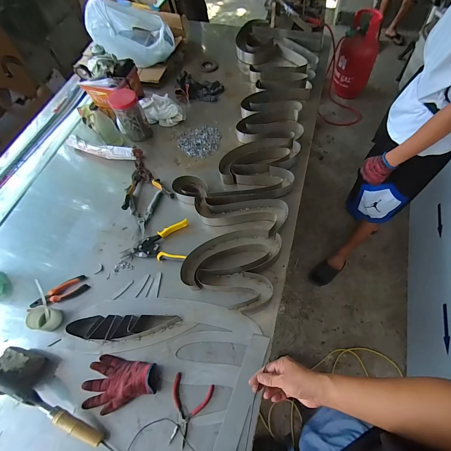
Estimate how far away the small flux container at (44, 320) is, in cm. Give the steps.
Opposite edges: (25, 318), (63, 318)
True size ≈ 11.2 cm
Apparent size = 63 - 25 = 38 px
Focal length ≈ 260 px
Distance from the camera = focal length * true size / apparent size = 260 * 11.2 / 38 = 76.6 cm
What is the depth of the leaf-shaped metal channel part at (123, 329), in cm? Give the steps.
Opposite edges: (65, 327), (169, 327)
True size ≈ 29.3 cm
Apparent size = 169 - 65 = 104 px
Distance from the camera = focal length * true size / apparent size = 260 * 29.3 / 104 = 73.2 cm
